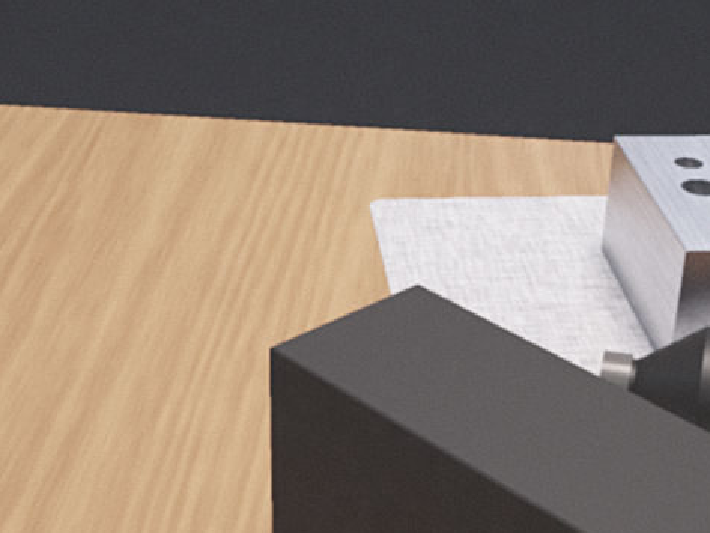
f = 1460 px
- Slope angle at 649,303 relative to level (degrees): 90
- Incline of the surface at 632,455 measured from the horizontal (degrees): 0
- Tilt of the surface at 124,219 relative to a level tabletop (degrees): 0
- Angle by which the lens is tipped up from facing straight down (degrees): 62
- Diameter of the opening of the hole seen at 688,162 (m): 0.016
